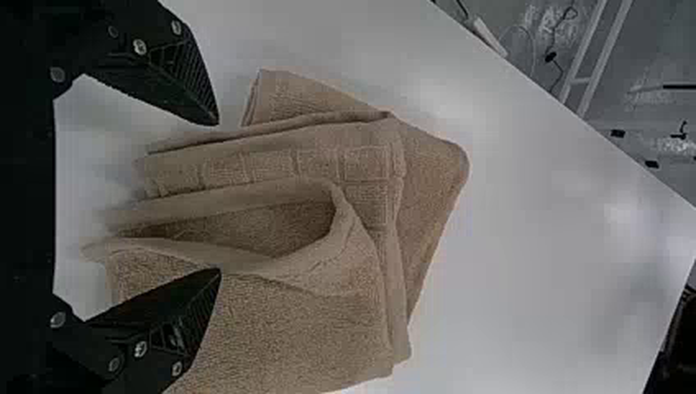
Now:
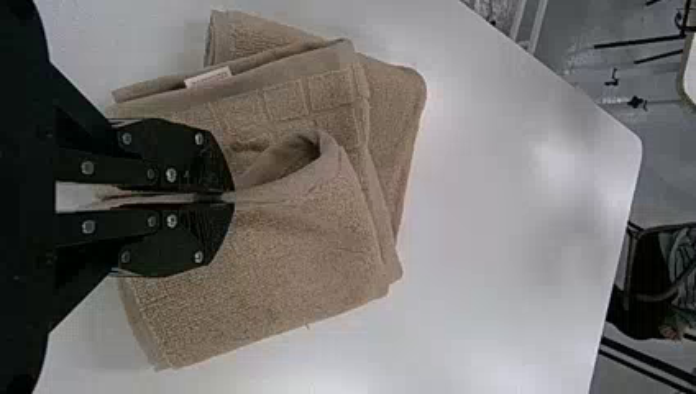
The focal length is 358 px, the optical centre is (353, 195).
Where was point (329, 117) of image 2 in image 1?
[359, 189]
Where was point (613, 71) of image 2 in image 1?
[681, 124]
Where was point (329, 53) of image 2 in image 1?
[369, 128]
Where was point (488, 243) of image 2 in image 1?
[514, 315]
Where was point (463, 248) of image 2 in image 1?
[486, 319]
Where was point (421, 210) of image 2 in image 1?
[446, 278]
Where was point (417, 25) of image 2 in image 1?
[469, 89]
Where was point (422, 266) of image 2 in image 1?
[440, 334]
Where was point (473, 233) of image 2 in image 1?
[499, 304]
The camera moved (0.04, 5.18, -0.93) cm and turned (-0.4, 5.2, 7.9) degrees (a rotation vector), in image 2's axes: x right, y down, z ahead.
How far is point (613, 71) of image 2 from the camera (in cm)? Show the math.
Match in image 1: (681, 124)
Lens distortion: small
Without the rotation = (681, 124) rotated by (0.4, -5.2, -7.9) degrees = (615, 87)
Disparity in y = 87 - 71 = 16 px
Pixels from centre = 87 - 195 = -108 px
Depth = (focal length * move down - pixels from centre * move ahead) / disparity = (358 * 5.18 - (-108) * (-0.93)) / 16 = (1854.44 - 100.44) / 16 = 1754 / 16 = 109.6 cm
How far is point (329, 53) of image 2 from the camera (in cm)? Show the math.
Match in image 1: (369, 128)
Lens distortion: small
Without the rotation = (369, 128) rotated by (0.4, -5.2, -7.9) degrees = (327, 126)
Disparity in y = 126 - 53 = 73 px
Pixels from centre = 126 - 195 = -69 px
Depth = (focal length * move down - pixels from centre * move ahead) / disparity = (358 * 5.18 - (-69) * (-0.93)) / 73 = (1854.44 - 64.17) / 73 = 1790.27 / 73 = 24.5 cm
